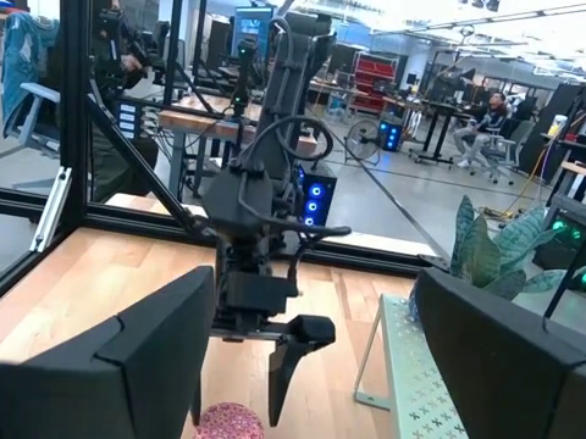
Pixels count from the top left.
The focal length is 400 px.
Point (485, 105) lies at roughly 5.04 m from the camera.
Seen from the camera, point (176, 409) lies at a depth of 0.08 m.
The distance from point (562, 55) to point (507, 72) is 0.58 m.
